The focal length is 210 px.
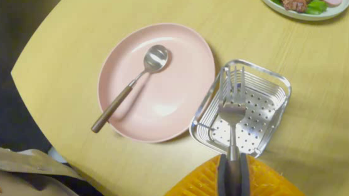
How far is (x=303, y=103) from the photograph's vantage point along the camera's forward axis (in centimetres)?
25.2

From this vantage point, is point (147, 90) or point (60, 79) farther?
point (60, 79)

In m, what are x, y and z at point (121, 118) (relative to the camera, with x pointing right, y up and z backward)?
(-0.090, -0.039, -0.337)

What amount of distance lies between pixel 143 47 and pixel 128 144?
0.20m

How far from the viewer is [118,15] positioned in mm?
433

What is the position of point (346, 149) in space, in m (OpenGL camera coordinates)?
(0.235, -0.098, -0.210)

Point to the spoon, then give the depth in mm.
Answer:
(135, 83), 354 mm

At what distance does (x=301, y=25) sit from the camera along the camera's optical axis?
27.7 centimetres

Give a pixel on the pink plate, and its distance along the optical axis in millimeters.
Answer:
(173, 93), 325 millimeters

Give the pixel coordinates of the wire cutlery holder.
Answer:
[270, 93]

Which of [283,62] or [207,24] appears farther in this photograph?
[207,24]

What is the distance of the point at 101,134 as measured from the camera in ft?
1.20

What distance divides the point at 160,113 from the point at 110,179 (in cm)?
17.9

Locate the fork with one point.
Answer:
(232, 108)

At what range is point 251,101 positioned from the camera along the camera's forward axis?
0.27 metres

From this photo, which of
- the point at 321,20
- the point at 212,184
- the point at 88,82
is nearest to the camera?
the point at 212,184

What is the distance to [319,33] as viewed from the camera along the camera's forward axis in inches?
10.30

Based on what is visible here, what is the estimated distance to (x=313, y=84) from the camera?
0.824ft

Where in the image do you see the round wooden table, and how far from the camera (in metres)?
(332,105), 0.233 metres

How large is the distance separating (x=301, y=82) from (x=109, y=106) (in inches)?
11.68

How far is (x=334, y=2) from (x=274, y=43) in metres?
0.16

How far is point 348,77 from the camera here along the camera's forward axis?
229 millimetres
